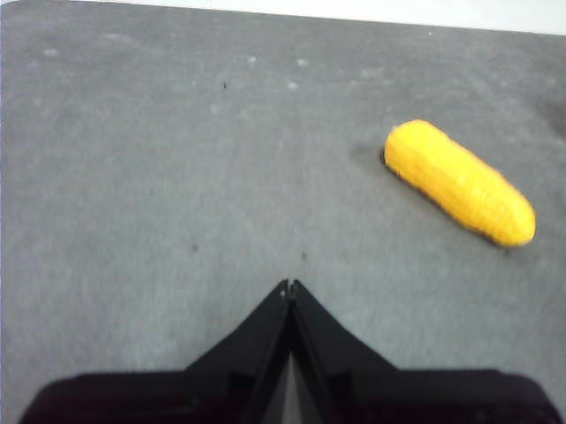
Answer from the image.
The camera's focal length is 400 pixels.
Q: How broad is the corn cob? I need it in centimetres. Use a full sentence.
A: Side to side, the width of the corn cob is about 4.6 centimetres.
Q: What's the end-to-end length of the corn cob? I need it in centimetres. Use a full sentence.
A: Along its longest axis, the corn cob measures 13.5 centimetres.
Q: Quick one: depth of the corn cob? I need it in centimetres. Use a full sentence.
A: The depth of the corn cob is 29.3 centimetres.
